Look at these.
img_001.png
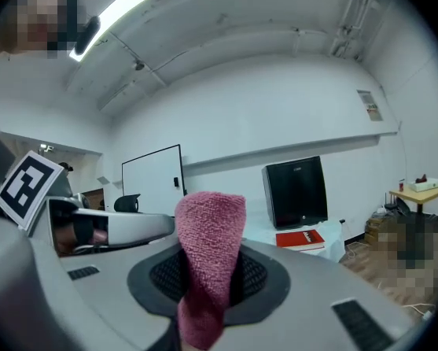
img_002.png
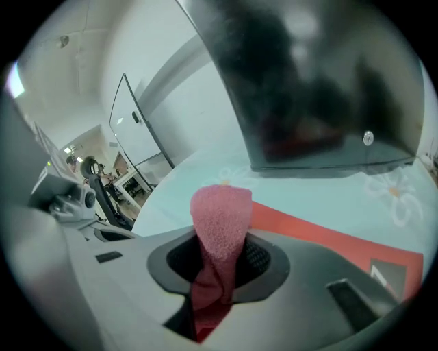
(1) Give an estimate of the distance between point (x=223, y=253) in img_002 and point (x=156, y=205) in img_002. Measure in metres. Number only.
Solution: 0.31
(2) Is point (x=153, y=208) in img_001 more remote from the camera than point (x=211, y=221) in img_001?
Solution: Yes
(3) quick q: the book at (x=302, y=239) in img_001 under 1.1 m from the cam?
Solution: Yes
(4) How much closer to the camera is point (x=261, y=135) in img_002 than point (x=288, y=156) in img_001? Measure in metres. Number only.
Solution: 1.16
